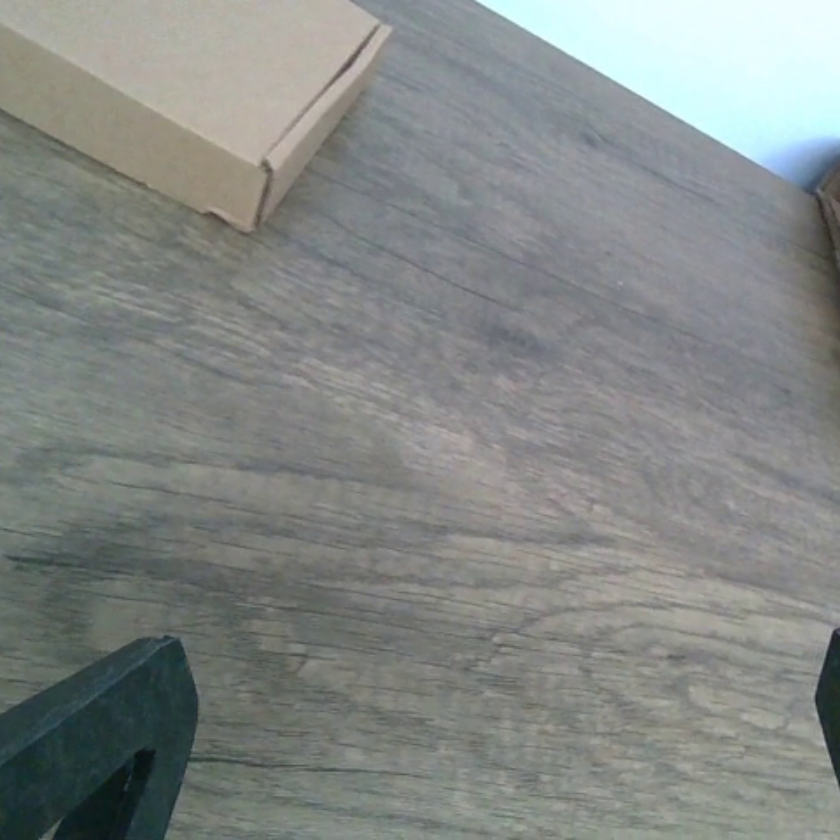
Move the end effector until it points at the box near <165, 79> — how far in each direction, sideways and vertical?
Left: 11.7 centimetres; up: 8.2 centimetres.
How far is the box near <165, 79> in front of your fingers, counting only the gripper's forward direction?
19.1 centimetres.
